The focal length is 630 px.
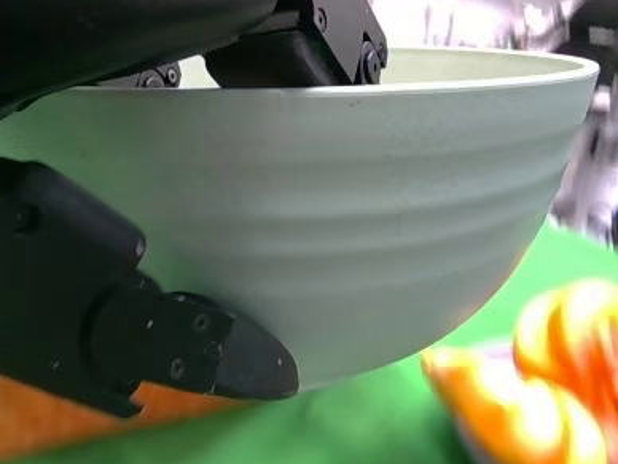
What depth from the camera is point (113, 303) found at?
4.34 inches

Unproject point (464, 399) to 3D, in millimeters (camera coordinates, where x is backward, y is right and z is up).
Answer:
(-329, 80, -86)

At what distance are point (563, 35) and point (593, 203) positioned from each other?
753 mm

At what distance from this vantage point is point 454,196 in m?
0.153

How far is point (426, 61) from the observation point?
0.310 m

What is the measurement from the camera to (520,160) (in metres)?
0.162

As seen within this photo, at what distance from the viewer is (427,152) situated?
142 millimetres

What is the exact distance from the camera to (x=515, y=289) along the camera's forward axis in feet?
2.033

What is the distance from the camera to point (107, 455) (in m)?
0.334

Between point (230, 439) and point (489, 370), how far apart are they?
14.9 cm

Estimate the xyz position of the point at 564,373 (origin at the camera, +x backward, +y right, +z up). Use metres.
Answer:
(-0.369, 0.147, -0.081)

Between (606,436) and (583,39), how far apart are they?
2041 millimetres

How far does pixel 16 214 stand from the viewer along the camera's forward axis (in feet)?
0.317

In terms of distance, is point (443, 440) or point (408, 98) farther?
point (443, 440)

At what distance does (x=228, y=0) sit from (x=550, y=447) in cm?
29.9

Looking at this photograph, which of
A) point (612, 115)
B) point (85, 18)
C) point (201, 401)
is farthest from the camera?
point (612, 115)

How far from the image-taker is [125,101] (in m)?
0.128

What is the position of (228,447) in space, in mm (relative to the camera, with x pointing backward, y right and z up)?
(-356, -45, -120)

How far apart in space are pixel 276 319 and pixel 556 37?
93.01 inches

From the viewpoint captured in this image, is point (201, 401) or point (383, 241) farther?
point (201, 401)

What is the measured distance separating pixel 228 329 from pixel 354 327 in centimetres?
4.2

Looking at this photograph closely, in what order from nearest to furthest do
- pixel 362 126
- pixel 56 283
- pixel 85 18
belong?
pixel 85 18
pixel 56 283
pixel 362 126

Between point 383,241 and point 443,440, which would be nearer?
point 383,241
